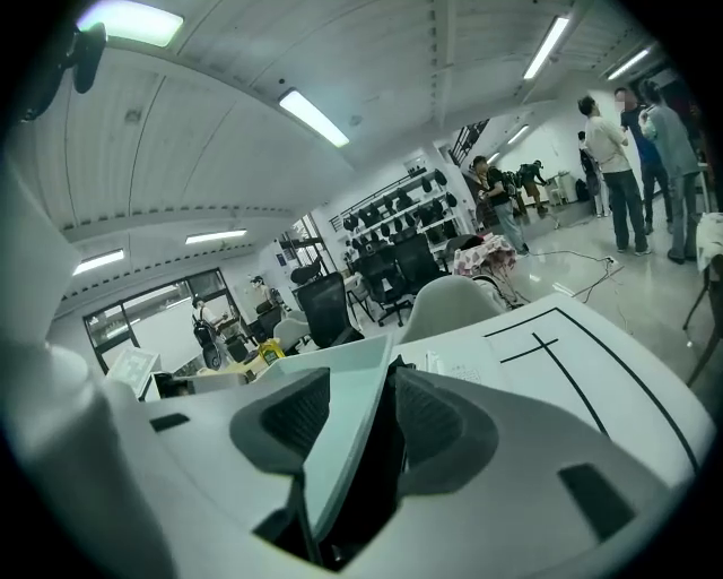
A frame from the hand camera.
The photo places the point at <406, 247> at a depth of 2.1 meters.
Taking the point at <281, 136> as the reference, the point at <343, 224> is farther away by 1.4 meters.
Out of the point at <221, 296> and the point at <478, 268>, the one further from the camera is the point at <221, 296>.
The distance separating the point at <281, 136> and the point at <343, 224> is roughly 1.7 meters.
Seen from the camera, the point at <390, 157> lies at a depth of 2.9 meters.
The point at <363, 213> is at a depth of 2.8 meters.
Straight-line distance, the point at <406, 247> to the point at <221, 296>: 4.2 meters.
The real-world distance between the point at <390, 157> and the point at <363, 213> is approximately 1.4 meters.
